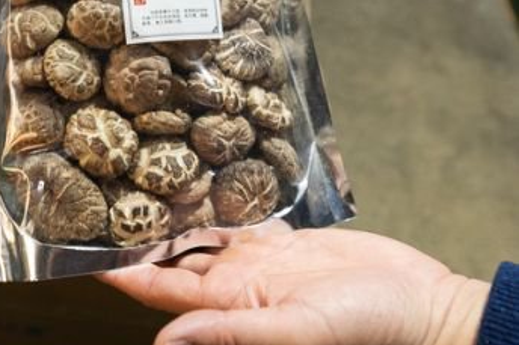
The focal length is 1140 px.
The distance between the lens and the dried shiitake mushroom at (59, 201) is 63.3 centimetres.
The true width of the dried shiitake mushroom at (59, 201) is 6.0 centimetres.
